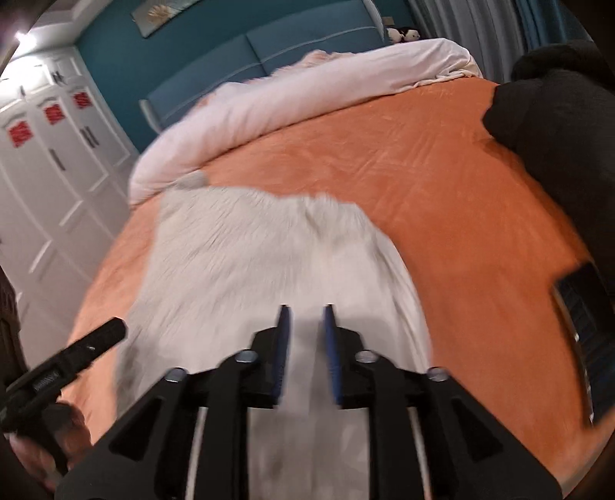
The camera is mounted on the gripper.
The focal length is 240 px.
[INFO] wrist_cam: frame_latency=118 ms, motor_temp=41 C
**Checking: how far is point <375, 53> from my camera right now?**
I'd say 601 mm.

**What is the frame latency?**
118 ms

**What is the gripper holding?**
Nothing that can be seen

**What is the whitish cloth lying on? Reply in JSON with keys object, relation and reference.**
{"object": "whitish cloth", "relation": "on", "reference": "orange bed cover"}

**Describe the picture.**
A black gripper reaches over a bed with an orange cover, a whitish cloth and a rolled-back pale quilt, in a room with a teal wall and white cupboards.

